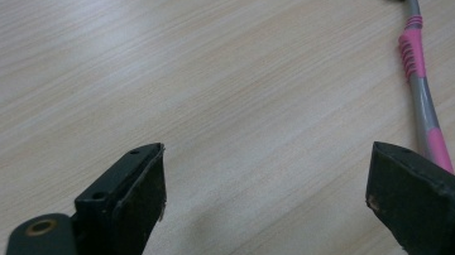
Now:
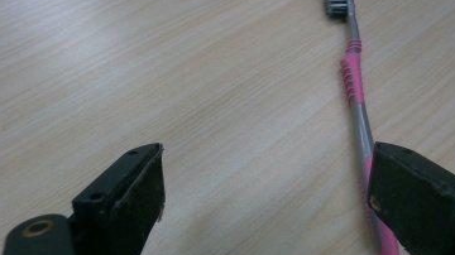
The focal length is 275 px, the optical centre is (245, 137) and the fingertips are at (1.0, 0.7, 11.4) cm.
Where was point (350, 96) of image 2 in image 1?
[410, 70]
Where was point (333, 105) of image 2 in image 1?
[390, 81]
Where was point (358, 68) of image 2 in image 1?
[419, 44]
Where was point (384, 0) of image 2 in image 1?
out of view
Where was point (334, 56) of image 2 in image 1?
[391, 33]
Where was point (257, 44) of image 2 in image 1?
[310, 22]
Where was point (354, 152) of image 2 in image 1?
[414, 126]
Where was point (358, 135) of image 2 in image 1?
[419, 110]
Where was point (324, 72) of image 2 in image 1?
[380, 49]
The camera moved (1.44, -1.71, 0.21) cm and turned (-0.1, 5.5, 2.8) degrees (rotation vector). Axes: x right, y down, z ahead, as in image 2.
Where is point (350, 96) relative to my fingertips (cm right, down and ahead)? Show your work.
In image 1: (410, 70)
Lens distortion: small
With the camera's turn undone = (410, 70) rotated by (0.1, -5.5, -2.8) degrees = (373, 66)
Shift in y = 66 - 96 = -30 px
Pixels from centre = 66 - 137 = -71 px
Depth = (focal length × move down - pixels from centre × move ahead) / shift = (275 × (-1.71) - (-71) × 0.21) / (-30) = (-470.25 - (-14.91)) / (-30) = -455.34 / (-30) = 15.2 cm
Right of the camera = (x - centre x) × depth / focal length = (350 - 245) × 15.2 / 275 = 5.8 cm
Down from the camera = (y - centre y) × depth / focal length = (96 - 137) × 15.2 / 275 = -2.3 cm
From the fingertips = (right, down, depth) - fingertips = (5.8, -2.3, 15.2) - (1.0, 0.7, 11.4) = (4.8, -3.0, 3.8) cm
Is that point where the fingertips would close? no
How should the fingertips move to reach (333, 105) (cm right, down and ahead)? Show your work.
In image 1: (390, 81)
Lens distortion: small
With the camera's turn undone = (390, 81) rotated by (0.1, -5.5, -2.8) degrees = (355, 77)
Shift in y = 77 - 105 = -28 px
Pixels from centre = 77 - 137 = -60 px
Depth = (focal length × move down - pixels from centre × move ahead) / shift = (275 × (-1.71) - (-60) × 0.21) / (-28) = (-470.25 - (-12.6)) / (-28) = -457.65 / (-28) = 16.3 cm
Right of the camera = (x - centre x) × depth / focal length = (333 - 245) × 16.3 / 275 = 5.2 cm
Down from the camera = (y - centre y) × depth / focal length = (105 - 137) × 16.3 / 275 = -1.9 cm
From the fingertips = (right, down, depth) - fingertips = (5.2, -1.9, 16.3) - (1.0, 0.7, 11.4) = (4.2, -2.6, 4.9) cm
Is that point where the fingertips would close? no
